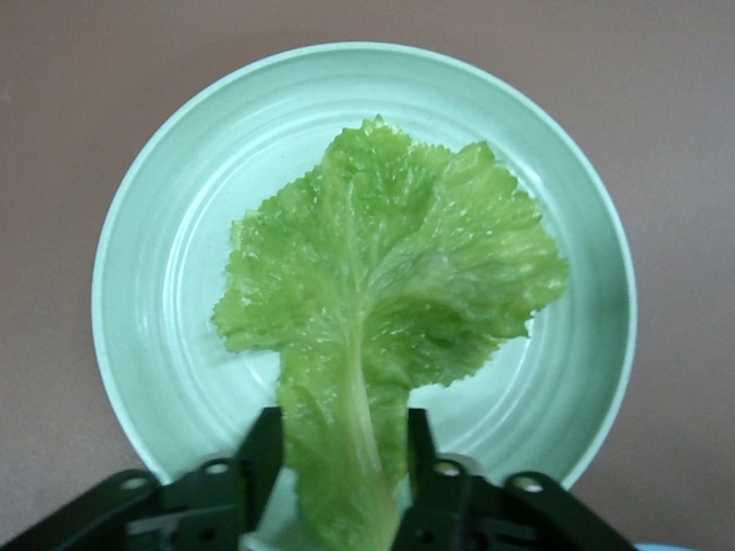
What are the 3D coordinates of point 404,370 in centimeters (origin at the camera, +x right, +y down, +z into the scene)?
(1.2, 3.3, 16.3)

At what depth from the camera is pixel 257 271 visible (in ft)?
0.57

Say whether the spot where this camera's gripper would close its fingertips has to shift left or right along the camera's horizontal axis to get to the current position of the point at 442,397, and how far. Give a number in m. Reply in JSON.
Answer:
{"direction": "right", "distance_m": 0.038}

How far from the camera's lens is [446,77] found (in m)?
0.19

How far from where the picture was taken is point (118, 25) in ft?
0.69

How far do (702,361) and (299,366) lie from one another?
172 millimetres

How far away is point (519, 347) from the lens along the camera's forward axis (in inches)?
7.17

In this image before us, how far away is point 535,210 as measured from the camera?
174mm

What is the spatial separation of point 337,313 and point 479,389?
2.57 inches

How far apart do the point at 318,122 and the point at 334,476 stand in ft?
0.47

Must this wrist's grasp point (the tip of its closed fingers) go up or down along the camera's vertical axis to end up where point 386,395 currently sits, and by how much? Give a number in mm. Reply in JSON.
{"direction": "up", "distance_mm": 21}

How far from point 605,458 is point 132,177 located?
21.3 centimetres

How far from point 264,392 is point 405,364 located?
0.05 metres

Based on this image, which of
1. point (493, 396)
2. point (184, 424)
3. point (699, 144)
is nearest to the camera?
point (184, 424)

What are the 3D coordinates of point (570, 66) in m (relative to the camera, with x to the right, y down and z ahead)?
(0.101, -0.109, 0.225)

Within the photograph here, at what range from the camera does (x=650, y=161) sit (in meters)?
0.21

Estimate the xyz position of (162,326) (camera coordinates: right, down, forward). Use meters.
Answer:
(-0.076, 0.017, 0.162)

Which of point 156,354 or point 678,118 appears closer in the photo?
point 156,354

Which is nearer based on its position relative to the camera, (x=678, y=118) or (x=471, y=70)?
(x=471, y=70)

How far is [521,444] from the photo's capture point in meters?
0.17

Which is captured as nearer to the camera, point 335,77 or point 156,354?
point 156,354

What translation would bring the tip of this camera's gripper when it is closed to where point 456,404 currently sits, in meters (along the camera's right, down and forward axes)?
(0.044, -0.014, 0.010)

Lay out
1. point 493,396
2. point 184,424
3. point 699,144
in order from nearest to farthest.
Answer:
point 184,424 < point 493,396 < point 699,144

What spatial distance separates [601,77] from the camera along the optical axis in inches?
8.85

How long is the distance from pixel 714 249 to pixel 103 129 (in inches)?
11.17

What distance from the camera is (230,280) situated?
174mm

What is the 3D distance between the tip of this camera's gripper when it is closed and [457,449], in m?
0.04
